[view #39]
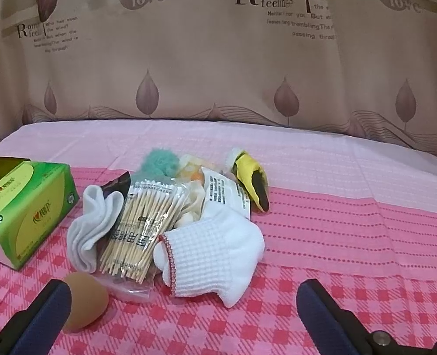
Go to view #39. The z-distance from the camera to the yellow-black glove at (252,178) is 0.306 meters.
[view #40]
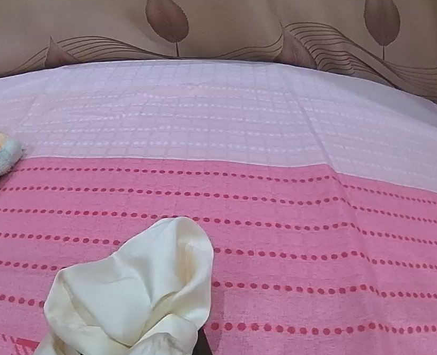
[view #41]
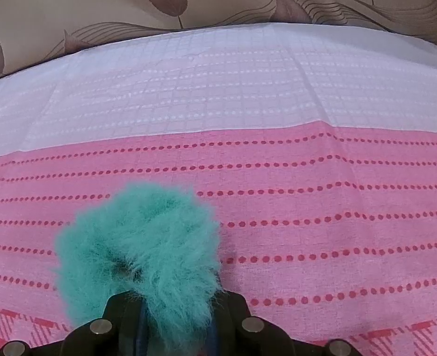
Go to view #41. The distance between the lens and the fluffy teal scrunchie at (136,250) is 0.098 meters.
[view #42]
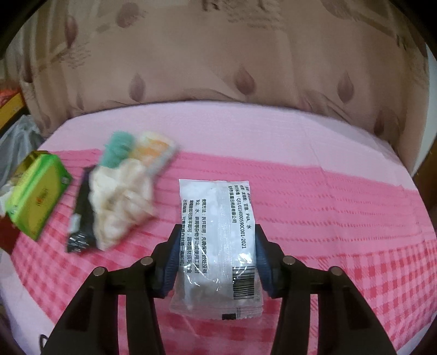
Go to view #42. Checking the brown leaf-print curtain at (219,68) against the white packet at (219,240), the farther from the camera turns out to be the brown leaf-print curtain.
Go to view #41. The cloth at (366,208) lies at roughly 0.141 meters from the camera.
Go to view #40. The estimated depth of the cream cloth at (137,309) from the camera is 0.089 meters.
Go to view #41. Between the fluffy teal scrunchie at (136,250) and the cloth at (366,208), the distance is 0.118 meters.
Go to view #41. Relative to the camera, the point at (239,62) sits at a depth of 0.259 meters.
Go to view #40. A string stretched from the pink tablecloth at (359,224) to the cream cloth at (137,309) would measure 0.142 meters.
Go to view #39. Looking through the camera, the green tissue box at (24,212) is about 0.228 meters away.
